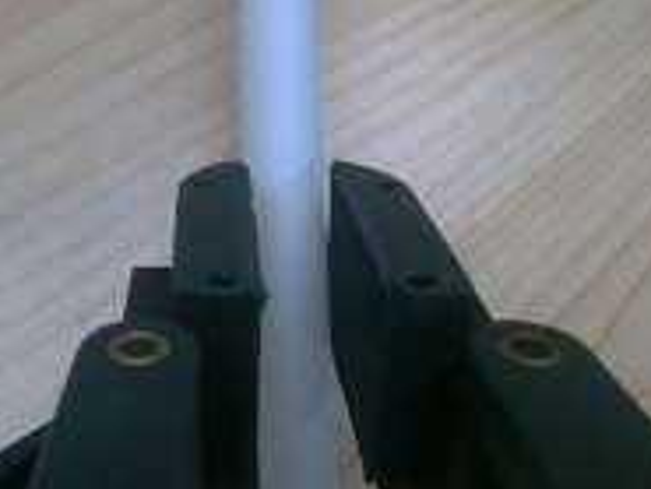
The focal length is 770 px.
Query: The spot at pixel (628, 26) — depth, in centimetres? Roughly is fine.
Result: It's about 17 cm away.
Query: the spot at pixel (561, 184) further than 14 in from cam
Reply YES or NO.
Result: NO.
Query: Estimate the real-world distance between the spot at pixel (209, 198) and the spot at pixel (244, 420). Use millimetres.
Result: My estimate is 28 mm.
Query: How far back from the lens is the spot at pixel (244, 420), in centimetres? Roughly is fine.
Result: The depth is 8 cm.
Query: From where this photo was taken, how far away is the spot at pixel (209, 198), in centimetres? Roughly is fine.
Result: It's roughly 9 cm from the lens.
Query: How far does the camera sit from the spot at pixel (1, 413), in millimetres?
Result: Estimated at 123 mm.
